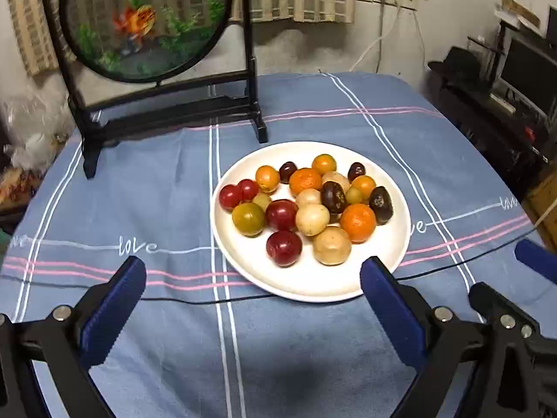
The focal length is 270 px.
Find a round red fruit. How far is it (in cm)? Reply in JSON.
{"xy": [284, 246], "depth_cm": 27.5}
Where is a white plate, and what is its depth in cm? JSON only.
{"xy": [308, 281], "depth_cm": 27.5}
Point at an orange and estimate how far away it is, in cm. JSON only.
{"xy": [358, 220], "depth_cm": 28.9}
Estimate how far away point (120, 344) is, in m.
0.23
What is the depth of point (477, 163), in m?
0.38
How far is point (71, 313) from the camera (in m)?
0.06
